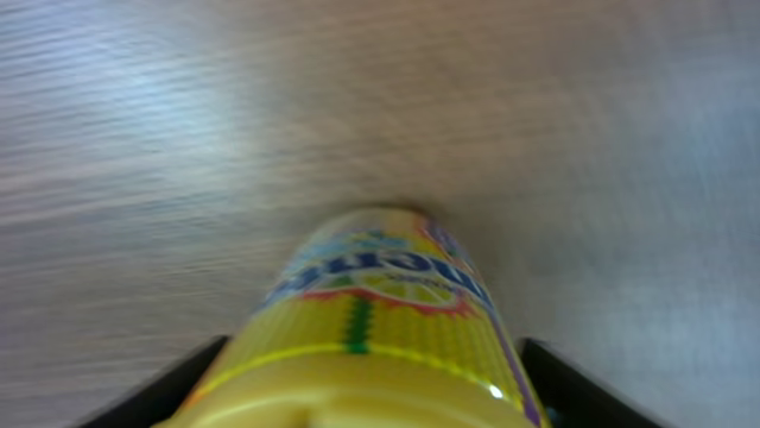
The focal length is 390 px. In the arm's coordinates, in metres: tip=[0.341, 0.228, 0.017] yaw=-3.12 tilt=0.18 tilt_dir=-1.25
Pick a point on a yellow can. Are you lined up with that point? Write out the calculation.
Yellow can: at (371, 346)
Where the gripper would land: (381, 297)
Gap right in the picture ≈ 0.002 m
Gap up in the picture ≈ 0.025 m (measured parallel to the ground, though from here the point appears below the landing spot)
Picture right, in the arm's axes = (cos(yaw), sin(yaw)) = (cos(-3.12), sin(-3.12)) = (-1.000, -0.022)
Picture up, in the arm's axes = (-sin(yaw), cos(yaw)) = (0.022, -1.000)
Move = gap right × picture right + gap up × picture up = 0.002 × (-1.000, -0.022) + 0.025 × (0.022, -1.000) = (-0.001, -0.025) m
Goal = tip + move = (0.341, 0.228) + (-0.001, -0.025) = (0.340, 0.203) m
Distance to move = √((-0.001)² + (-0.025)²) = 0.025 m
Lined up (within 0.02 m)? 0.025 ≥ 0.02, so no
